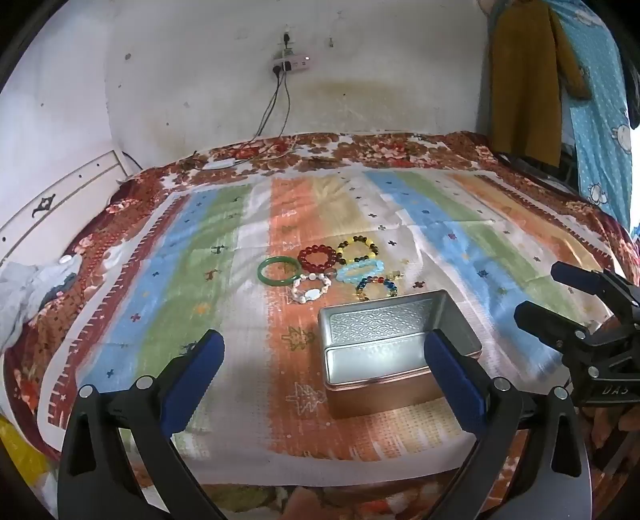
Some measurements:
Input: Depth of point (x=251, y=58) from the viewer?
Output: Approximately 77.2 cm.
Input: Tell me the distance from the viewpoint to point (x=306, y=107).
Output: Approximately 97.3 cm.
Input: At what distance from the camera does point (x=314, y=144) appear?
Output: Approximately 99.1 cm.
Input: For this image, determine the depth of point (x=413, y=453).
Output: Approximately 15.9 cm.
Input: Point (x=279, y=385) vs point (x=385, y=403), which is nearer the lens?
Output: Point (x=385, y=403).
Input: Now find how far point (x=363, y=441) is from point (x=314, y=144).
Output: Approximately 106.5 cm.
